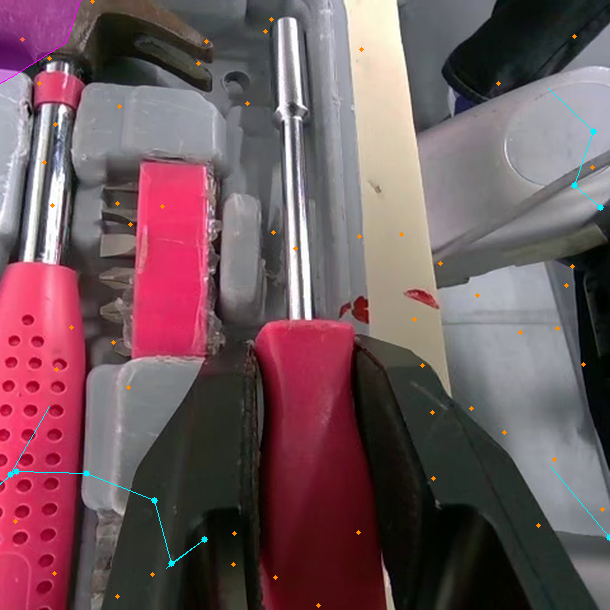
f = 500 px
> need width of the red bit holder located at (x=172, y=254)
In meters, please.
Approximately 0.016 m.
